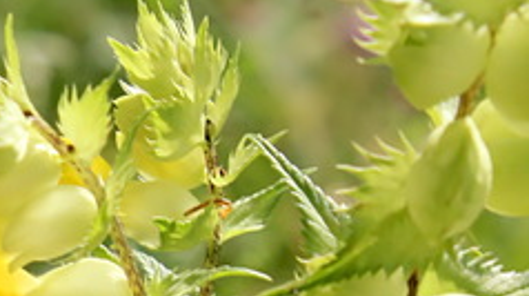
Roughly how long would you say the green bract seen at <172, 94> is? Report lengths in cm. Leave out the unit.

1.5

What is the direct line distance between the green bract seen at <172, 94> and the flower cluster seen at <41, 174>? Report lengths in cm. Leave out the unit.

1.5

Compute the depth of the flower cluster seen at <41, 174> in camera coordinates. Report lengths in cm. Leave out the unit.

21.2

